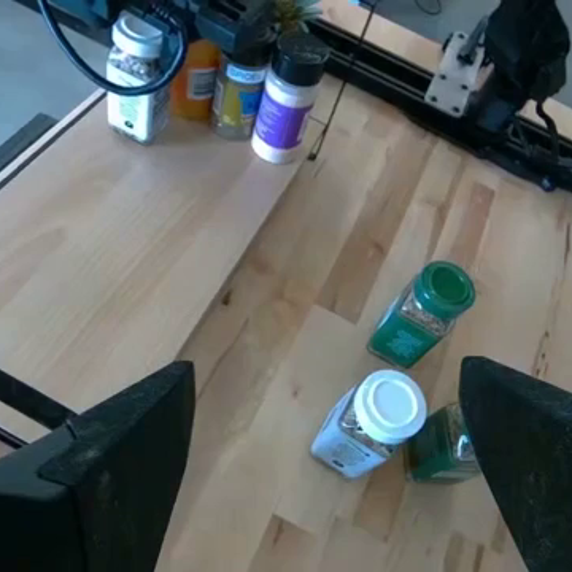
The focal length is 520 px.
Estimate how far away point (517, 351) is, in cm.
50.1
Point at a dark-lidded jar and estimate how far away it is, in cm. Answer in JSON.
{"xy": [436, 299], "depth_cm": 37.6}
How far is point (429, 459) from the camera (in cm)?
38.0
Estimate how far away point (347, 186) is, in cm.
56.6
